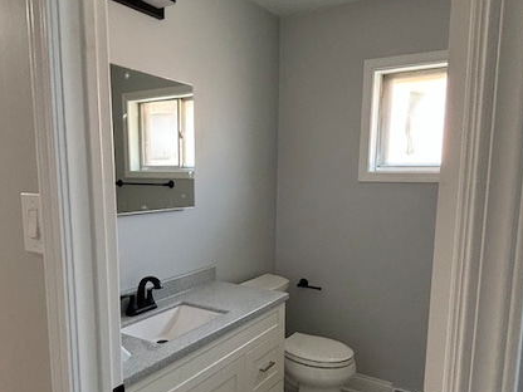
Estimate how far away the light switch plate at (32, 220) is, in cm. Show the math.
Opposite edges: (30, 193), (33, 253)
Real size ~ 13.0 cm
Size in pixels = sqrt((33 - 30)**2 + (253 - 193)**2) = 60 px
Focal length ~ 430 px
Depth = focal length * real size / size in pixels = 430 * 13.0 / 60 = 93.2 cm
